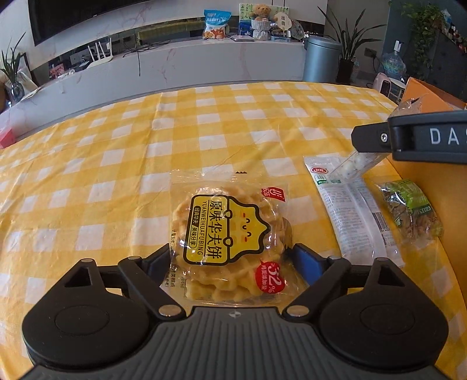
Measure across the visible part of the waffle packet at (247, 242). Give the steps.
Physical span ≈ 7.5 cm
Edge pixels: (170, 242), (292, 242)
Apparent span = 292 − 170 = 122 px
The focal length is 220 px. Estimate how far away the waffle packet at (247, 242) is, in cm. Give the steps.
Distance from the camera = focal length × physical span ÷ apparent span = 220 × 7.5 ÷ 122 = 13.5 cm
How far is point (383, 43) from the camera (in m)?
1.36
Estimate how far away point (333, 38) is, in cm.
135.2
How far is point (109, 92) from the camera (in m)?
1.21
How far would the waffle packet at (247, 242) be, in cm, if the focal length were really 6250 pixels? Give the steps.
Distance from the camera = focal length × physical span ÷ apparent span = 6250 × 7.5 ÷ 122 = 384.2 cm
